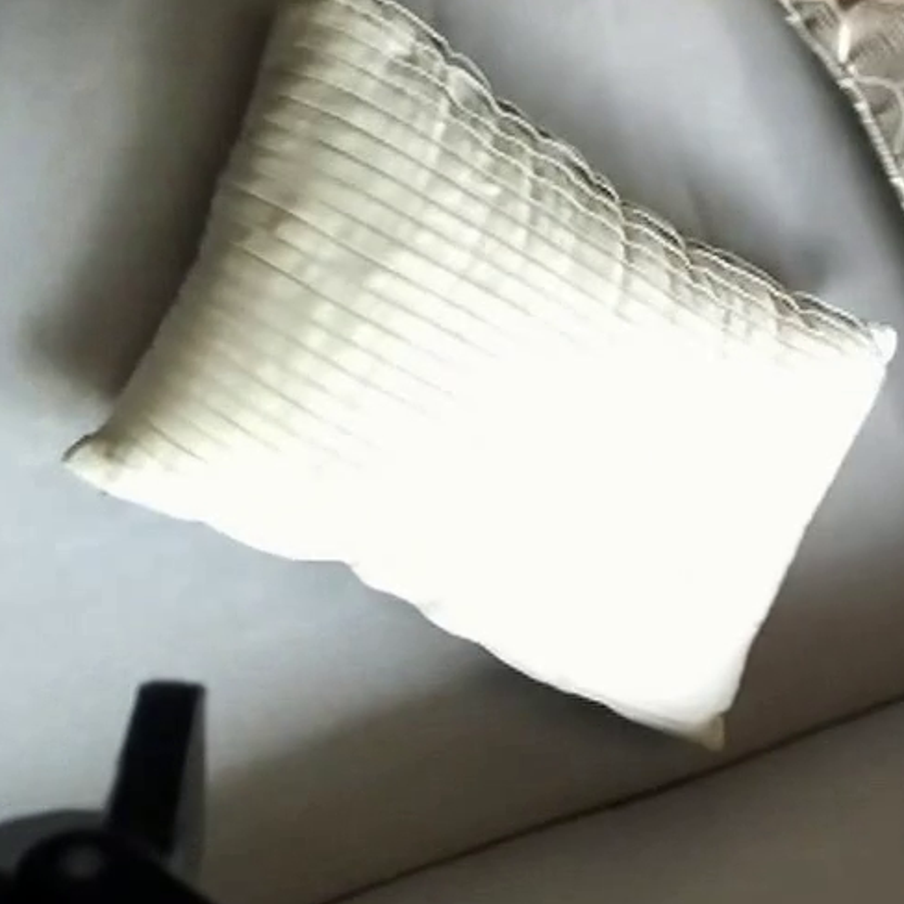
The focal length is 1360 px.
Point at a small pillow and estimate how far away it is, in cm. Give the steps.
Position in the image: (478, 393)
Endpoints: (395, 594), (588, 171)
Size in pixels = sqrt((588 - 395)^2 + (594 - 171)^2) = 465 px
Actual size ≈ 24.1 cm
Distance = focal length * actual size / size in pixels = 1360 * 24.1 / 465 = 70.5 cm
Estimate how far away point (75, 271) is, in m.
0.751
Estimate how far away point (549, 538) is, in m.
0.723
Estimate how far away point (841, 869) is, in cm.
80.8
